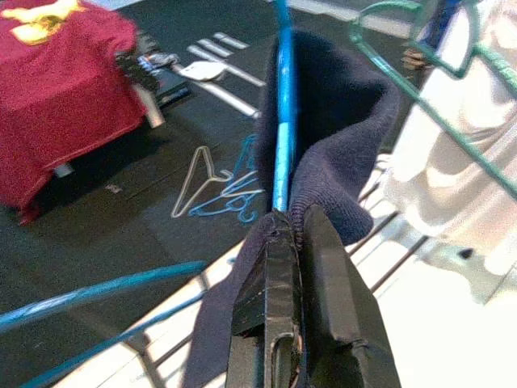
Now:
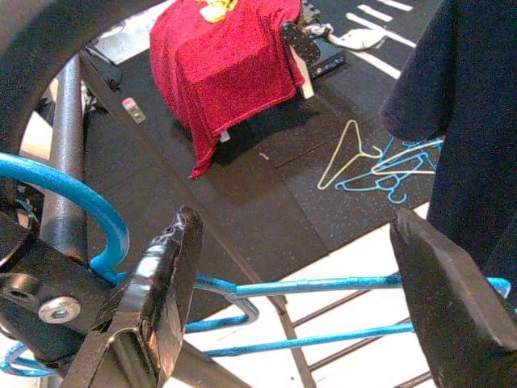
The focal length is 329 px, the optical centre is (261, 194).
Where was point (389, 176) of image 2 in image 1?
[239, 197]
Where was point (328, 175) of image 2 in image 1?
[181, 202]
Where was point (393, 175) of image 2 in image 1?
[242, 195]
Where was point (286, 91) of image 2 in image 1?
[129, 121]
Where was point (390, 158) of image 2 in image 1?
[238, 181]
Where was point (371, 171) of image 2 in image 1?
[222, 194]
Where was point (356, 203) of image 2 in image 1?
[211, 226]
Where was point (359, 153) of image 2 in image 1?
[210, 178]
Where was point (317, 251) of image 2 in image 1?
[176, 282]
